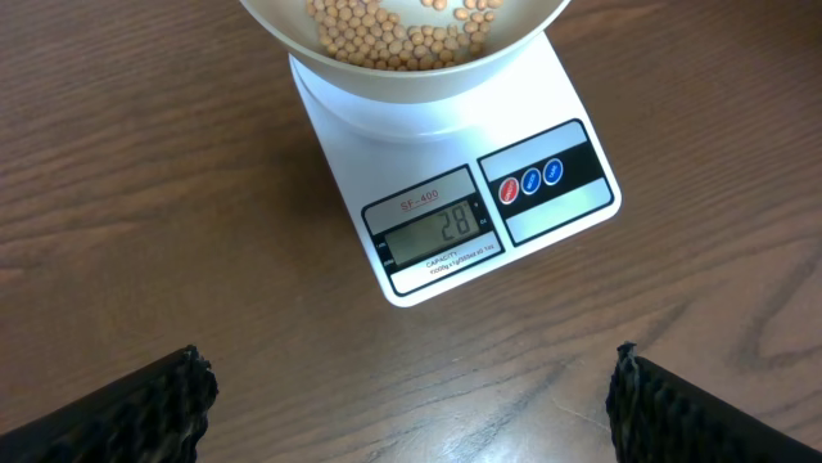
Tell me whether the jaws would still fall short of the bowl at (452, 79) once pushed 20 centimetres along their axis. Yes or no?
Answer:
No.
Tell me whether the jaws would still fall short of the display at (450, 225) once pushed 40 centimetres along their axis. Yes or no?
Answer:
No.
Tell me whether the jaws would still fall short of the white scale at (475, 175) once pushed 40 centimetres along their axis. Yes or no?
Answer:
No.
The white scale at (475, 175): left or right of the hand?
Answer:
right
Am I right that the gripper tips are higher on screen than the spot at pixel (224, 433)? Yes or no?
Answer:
Yes.
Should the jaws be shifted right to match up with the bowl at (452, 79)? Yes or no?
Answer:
Yes.
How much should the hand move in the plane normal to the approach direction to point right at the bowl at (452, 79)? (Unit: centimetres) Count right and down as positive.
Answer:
(1.6, -5.3)
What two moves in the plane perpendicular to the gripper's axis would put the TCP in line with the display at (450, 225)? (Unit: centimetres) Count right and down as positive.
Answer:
(2.1, 3.1)
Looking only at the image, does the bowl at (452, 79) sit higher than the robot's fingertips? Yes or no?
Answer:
Yes.
